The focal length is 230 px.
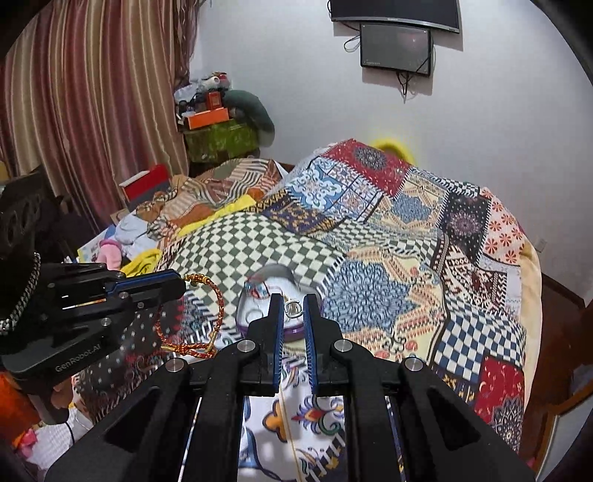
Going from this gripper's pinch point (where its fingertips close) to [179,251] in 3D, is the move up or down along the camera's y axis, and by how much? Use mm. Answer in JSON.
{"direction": "up", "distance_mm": 25}

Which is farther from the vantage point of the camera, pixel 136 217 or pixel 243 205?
pixel 136 217

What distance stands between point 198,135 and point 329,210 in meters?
1.390

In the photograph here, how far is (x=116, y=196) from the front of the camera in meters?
1.331

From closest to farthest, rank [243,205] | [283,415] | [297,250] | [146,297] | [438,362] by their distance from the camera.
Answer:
[146,297] → [283,415] → [438,362] → [297,250] → [243,205]

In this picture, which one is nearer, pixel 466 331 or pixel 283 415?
pixel 283 415

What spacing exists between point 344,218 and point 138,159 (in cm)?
172.0

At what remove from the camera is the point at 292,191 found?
0.507m

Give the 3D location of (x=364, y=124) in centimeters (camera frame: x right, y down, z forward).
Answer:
(46.7, -74.4, 121.2)

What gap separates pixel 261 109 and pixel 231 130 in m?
0.261

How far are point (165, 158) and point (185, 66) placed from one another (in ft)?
2.980

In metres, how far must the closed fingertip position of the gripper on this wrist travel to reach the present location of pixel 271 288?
0.157

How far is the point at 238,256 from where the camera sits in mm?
343

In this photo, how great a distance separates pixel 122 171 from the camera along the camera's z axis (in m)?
1.326

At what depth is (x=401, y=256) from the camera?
0.341 metres

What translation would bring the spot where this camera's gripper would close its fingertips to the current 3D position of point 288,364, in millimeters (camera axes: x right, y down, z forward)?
(-1, 80, 74)

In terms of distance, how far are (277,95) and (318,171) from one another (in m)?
1.242

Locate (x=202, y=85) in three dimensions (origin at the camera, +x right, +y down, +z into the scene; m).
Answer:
(-0.644, -1.191, 1.310)

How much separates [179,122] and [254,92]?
625 millimetres

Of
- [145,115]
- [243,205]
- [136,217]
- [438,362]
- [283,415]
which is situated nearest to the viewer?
[283,415]

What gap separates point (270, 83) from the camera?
4.491ft

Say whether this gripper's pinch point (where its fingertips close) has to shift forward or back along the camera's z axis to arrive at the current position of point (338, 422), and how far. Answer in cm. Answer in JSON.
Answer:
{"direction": "forward", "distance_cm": 2.3}

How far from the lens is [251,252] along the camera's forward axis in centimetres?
35.0

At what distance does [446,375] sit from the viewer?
18.7 centimetres

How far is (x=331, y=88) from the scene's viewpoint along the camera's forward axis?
117.8 centimetres

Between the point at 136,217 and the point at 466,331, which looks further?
the point at 136,217

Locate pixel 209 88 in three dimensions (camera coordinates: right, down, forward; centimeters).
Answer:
(-56.0, -111.4, 127.9)
